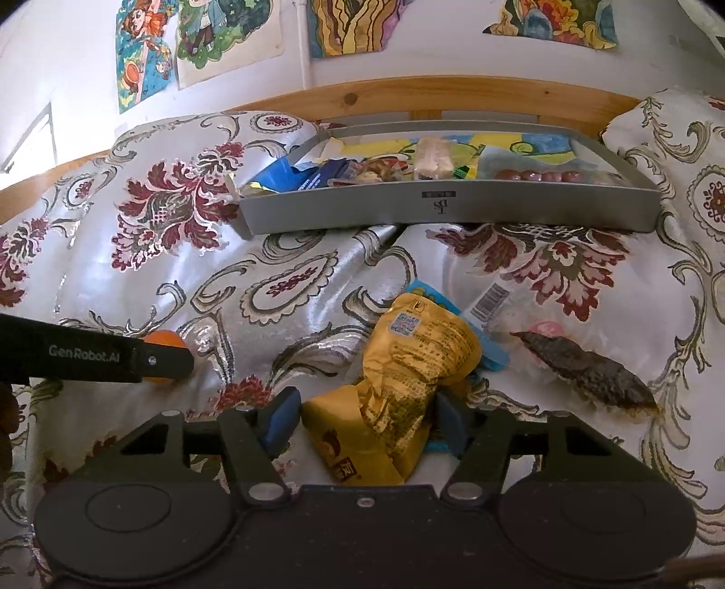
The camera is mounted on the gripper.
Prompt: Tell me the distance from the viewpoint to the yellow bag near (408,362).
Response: The camera is 15 cm from the yellow bag near (408,362).

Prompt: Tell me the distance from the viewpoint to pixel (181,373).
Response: The camera is 15 cm from pixel (181,373).

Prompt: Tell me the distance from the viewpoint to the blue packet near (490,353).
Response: The camera is 17 cm from the blue packet near (490,353).

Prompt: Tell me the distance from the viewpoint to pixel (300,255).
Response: The camera is 27 cm from pixel (300,255).

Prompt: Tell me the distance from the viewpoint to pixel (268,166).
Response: The camera is 32 cm from pixel (268,166).

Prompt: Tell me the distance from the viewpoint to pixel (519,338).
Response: The camera is 17 cm from pixel (519,338).

